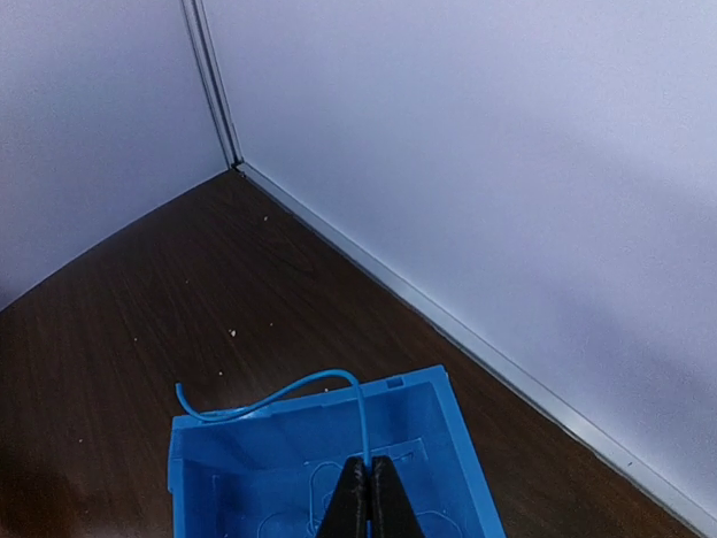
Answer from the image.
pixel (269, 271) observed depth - 511 millimeters
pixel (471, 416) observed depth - 349 millimeters
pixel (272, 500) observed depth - 305 millimeters
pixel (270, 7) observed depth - 399 millimeters
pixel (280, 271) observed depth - 509 millimeters
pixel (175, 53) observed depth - 578 millimeters
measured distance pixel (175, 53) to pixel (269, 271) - 452 millimeters
